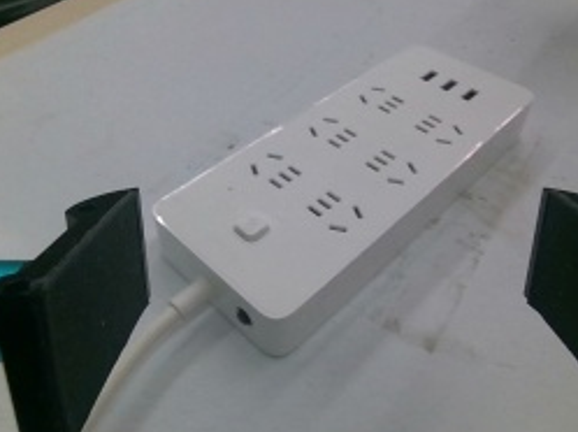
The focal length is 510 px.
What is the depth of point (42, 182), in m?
0.283
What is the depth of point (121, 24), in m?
0.413
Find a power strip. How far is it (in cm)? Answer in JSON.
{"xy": [293, 219], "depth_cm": 22.5}
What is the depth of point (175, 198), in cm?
23.3
